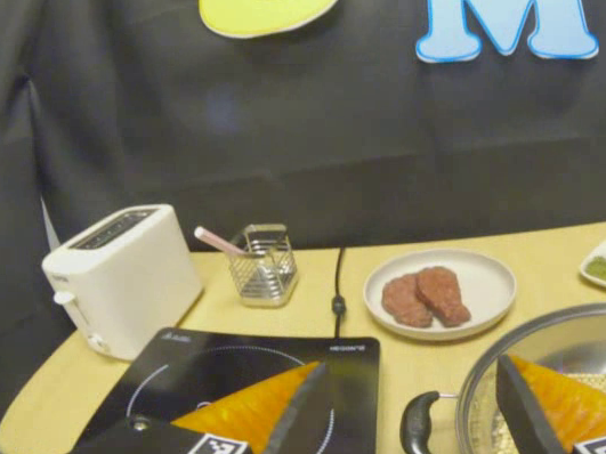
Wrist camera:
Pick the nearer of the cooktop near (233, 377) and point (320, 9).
the cooktop near (233, 377)
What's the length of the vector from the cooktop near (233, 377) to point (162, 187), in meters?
~0.552 m
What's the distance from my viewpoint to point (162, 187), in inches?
~30.5 in
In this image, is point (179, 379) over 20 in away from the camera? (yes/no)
no
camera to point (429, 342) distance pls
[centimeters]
~41.5 cm
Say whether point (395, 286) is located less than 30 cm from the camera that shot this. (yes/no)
no
